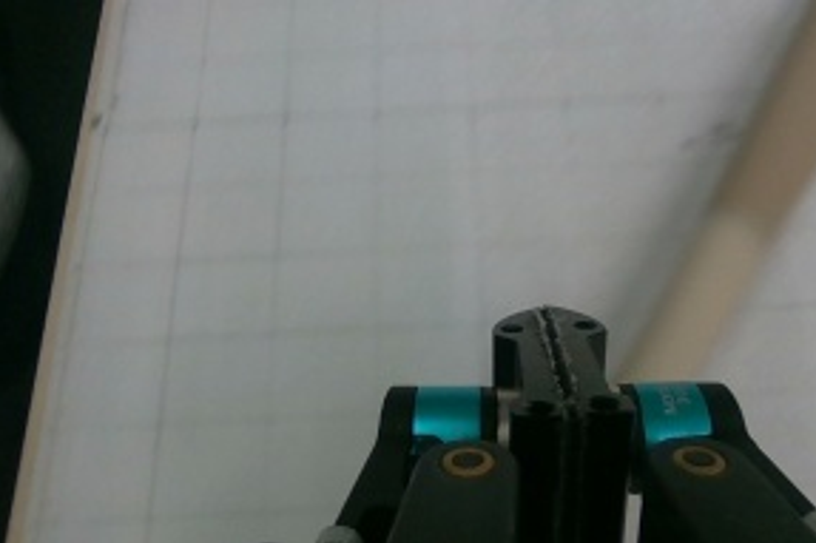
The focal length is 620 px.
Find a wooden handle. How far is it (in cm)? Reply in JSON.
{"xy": [757, 214], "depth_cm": 14.8}
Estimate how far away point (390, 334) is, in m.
0.14
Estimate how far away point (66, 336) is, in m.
0.14
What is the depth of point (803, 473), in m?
0.13
